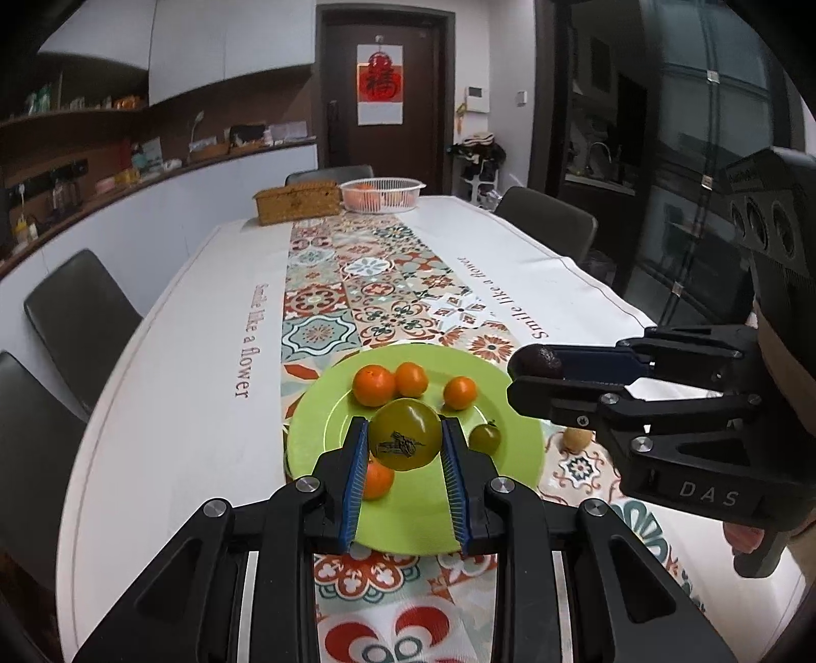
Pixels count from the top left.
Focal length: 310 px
For the slowest grab of the dark purple fruit seen at column 536, row 360, should the gripper parked at the right or left edge of the picture be used? -> left
If I put my fingers on the right side of the yellow-green tomato seen at column 406, row 429, from the camera's view, are they between the yellow-green tomato seen at column 406, row 429 and the dark purple fruit seen at column 536, row 360? -> yes
